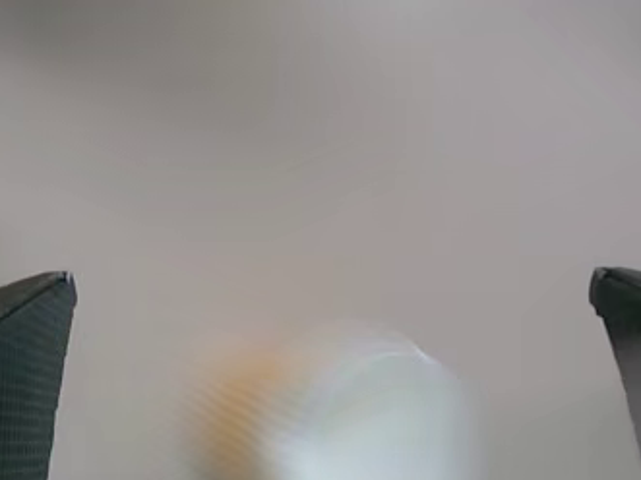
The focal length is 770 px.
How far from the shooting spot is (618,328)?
0.100 metres

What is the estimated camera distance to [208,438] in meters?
0.295

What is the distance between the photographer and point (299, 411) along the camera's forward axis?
261 millimetres

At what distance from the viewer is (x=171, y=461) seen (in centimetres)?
28.5

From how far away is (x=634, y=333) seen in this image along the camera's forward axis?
9.6cm

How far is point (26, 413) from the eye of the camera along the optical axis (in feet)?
0.271

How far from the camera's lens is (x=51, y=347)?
0.308 ft
